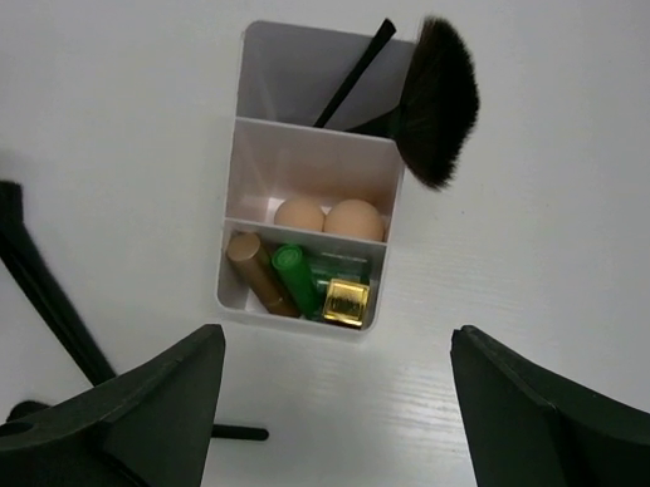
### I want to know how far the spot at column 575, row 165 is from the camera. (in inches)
14.8 in

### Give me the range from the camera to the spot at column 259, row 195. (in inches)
13.2 in

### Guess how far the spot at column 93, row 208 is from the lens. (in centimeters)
38.0 cm

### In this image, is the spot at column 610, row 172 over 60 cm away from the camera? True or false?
False

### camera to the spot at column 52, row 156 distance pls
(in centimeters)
39.4 cm

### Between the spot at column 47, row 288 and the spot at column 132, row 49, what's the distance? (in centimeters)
20.6 cm

